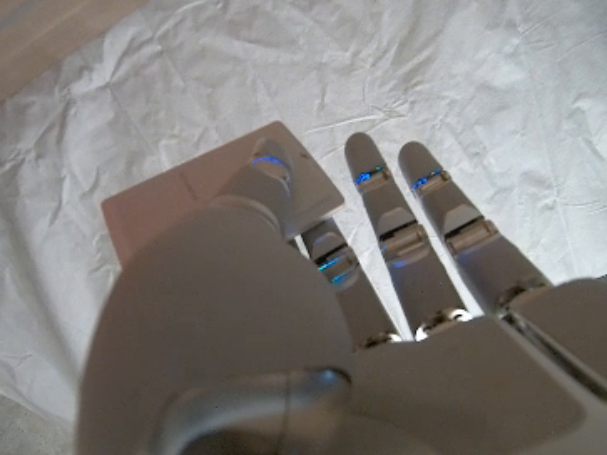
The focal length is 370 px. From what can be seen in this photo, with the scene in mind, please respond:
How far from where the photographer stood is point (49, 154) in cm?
68.9

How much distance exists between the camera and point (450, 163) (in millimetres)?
713

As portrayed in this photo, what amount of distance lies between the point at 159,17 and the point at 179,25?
33 millimetres

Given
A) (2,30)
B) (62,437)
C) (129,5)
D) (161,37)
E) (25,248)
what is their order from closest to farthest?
(2,30) → (129,5) → (161,37) → (25,248) → (62,437)

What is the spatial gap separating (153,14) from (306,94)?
27.5 cm

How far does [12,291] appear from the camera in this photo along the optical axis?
822mm

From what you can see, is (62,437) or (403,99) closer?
(403,99)

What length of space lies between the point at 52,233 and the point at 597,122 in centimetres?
106.8

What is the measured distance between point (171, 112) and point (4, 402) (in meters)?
0.85

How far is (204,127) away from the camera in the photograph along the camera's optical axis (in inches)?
27.19

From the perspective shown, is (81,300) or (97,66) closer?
(97,66)

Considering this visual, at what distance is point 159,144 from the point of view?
700 mm

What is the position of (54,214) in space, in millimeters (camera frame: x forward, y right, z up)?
(740, -499, 21)

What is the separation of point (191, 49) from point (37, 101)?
0.925ft

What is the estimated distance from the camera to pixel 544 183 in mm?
738

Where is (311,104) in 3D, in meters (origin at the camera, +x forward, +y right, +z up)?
(0.679, 0.014, 0.200)

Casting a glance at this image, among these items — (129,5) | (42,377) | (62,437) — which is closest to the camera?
(129,5)

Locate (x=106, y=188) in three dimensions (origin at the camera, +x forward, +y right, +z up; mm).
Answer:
(731, -388, 69)

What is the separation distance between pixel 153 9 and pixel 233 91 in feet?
0.54

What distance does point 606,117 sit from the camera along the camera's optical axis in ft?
2.25

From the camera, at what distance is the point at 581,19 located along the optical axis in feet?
2.07

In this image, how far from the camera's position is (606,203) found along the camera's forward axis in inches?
29.63

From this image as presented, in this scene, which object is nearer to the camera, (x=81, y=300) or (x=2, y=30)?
(x=2, y=30)
